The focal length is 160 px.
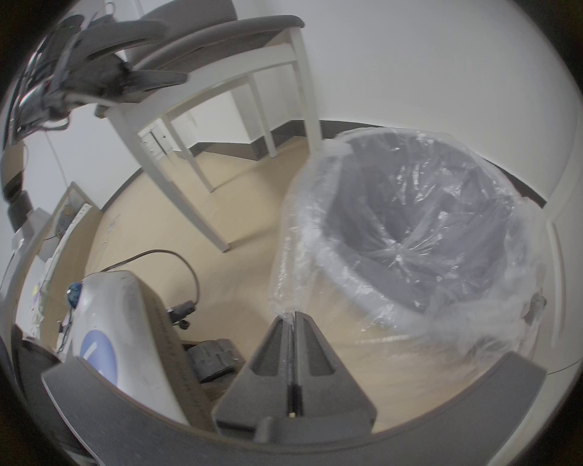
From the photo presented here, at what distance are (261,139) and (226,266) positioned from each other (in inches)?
23.47

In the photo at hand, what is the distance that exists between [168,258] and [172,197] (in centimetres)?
33.0

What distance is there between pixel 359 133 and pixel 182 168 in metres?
1.39

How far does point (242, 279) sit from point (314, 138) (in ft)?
1.26

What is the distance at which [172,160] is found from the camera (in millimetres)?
1453

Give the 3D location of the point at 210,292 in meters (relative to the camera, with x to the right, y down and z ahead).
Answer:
(-0.207, 0.150, 0.362)

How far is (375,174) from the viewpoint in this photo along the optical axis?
178 millimetres

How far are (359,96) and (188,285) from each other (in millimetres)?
874

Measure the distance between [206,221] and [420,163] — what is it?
431 millimetres

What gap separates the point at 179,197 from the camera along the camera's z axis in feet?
0.91

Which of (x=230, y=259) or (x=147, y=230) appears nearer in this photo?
(x=230, y=259)

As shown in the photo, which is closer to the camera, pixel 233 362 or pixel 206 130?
pixel 233 362

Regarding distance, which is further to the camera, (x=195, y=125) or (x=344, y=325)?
(x=195, y=125)

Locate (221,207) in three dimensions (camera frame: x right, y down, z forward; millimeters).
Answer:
(-271, -100, 568)

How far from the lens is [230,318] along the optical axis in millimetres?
312

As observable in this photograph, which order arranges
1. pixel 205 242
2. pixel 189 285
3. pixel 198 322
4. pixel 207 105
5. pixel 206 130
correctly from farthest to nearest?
pixel 206 130
pixel 207 105
pixel 205 242
pixel 189 285
pixel 198 322

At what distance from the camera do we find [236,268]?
1.271 ft

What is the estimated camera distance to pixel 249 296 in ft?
1.10

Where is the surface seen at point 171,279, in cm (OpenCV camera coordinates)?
(-38.4, 14.5, 41.6)

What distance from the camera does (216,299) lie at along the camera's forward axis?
347 mm

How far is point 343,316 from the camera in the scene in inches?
10.59

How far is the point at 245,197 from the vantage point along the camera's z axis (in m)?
0.56

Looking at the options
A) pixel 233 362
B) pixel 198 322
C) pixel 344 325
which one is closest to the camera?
pixel 233 362
